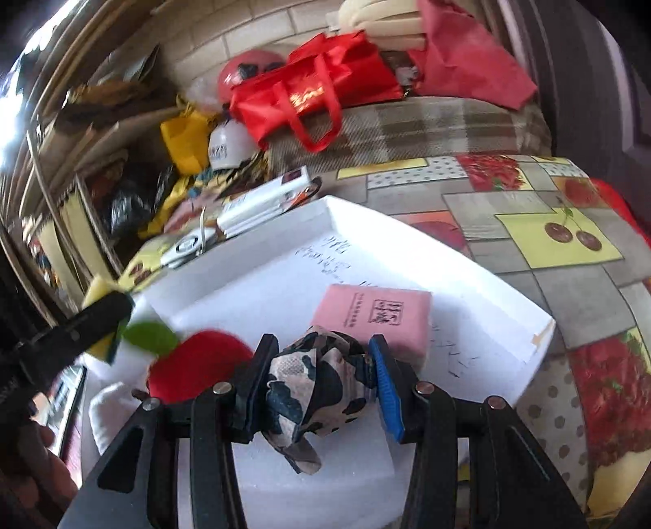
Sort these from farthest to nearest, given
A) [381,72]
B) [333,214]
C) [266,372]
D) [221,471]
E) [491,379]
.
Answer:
[381,72] → [333,214] → [491,379] → [266,372] → [221,471]

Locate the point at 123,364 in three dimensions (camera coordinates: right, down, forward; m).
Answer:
(-0.182, 0.081, 0.166)

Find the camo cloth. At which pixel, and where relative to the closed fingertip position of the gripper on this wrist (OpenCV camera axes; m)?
(313, 386), offset (-0.004, 0.001, -0.049)

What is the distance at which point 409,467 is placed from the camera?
0.093 m

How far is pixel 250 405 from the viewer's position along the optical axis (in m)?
0.071

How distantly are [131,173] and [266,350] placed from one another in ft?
3.469

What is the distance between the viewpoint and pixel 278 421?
74 millimetres

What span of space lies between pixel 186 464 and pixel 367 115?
0.623 metres

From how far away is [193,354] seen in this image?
109 mm

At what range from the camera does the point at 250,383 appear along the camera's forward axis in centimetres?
7.9

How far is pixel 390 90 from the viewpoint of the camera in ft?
1.481

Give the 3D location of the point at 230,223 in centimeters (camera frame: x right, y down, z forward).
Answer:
(-13.1, -7.5, 33.3)

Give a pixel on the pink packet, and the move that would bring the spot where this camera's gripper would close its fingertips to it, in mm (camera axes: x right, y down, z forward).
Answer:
[372,317], offset (27, -13, 10)

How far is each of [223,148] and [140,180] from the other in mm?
405

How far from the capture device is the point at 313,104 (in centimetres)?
44.6

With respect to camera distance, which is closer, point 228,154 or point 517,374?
point 517,374

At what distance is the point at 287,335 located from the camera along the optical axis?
18.2 cm

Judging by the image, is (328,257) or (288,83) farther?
(288,83)

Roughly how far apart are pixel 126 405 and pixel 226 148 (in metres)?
0.716
